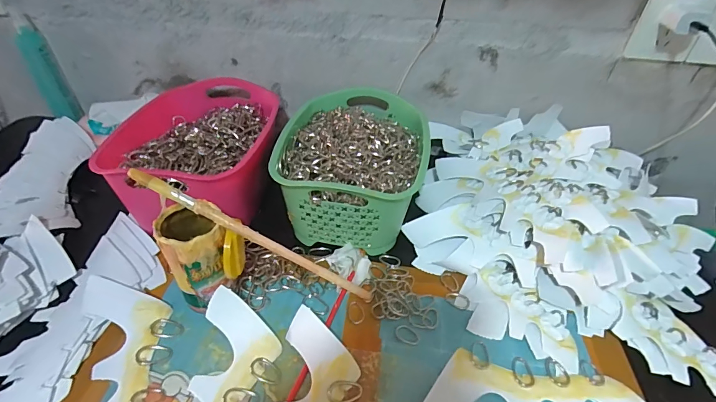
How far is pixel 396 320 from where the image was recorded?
1.440ft

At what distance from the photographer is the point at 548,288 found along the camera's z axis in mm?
462

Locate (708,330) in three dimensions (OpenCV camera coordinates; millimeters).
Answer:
(416, 154, 446)

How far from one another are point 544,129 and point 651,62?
168 mm

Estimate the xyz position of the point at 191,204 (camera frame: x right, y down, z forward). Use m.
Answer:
(-0.166, 0.003, 0.375)

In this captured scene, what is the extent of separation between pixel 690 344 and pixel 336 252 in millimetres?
422

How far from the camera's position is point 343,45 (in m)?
0.60

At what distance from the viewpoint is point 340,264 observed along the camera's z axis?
454 mm

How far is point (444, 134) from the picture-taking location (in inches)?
25.60

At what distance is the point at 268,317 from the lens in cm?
43.3

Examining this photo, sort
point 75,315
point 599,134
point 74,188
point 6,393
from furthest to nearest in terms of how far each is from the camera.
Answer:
point 74,188 > point 599,134 > point 75,315 > point 6,393

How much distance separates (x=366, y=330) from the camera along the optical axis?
1.420ft

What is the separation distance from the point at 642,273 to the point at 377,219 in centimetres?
30.2

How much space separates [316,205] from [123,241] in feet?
0.89

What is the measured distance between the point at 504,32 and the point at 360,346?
492mm

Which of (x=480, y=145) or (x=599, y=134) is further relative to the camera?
(x=480, y=145)

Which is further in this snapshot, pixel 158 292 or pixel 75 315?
pixel 158 292

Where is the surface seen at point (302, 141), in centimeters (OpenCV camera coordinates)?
(-7.6, -8.2, 51.8)

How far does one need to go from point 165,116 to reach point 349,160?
31.1 centimetres

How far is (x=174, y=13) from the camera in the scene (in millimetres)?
601

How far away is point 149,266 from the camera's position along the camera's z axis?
0.48 metres

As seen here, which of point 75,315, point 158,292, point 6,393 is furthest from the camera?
point 158,292

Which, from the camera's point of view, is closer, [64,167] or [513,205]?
[513,205]
